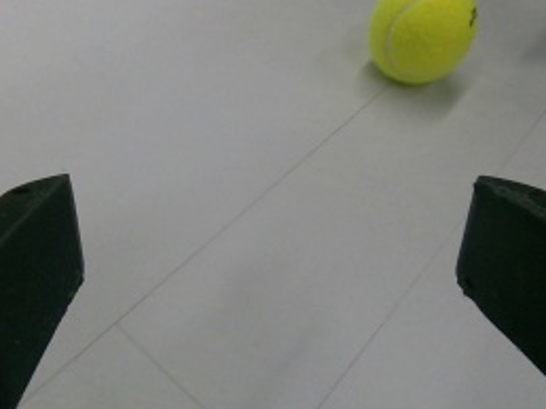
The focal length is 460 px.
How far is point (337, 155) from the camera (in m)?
0.278
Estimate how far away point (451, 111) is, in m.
0.307
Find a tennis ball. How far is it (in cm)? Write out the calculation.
Pixel: (424, 26)
Edge pixels: (371, 34), (475, 34)
Size in the image = 475 − 371 = 104 px
Physical size ≈ 6.2 cm
Depth = focal length × physical size ÷ size in the image = 460 × 6.2 ÷ 104 = 27.4 cm
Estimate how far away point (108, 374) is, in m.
0.196
